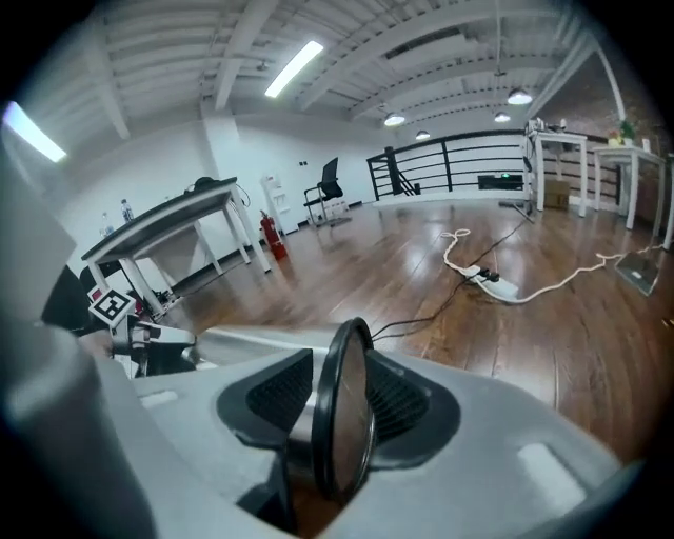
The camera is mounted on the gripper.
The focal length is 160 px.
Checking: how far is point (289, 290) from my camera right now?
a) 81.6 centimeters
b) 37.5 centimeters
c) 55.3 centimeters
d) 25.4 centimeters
a)
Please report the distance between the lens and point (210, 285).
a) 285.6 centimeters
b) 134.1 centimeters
b)
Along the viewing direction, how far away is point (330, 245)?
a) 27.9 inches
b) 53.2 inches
b)
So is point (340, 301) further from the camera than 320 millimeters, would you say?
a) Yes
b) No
a)
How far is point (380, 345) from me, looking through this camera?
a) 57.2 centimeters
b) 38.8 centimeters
b)
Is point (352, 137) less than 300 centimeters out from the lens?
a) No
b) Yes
a)
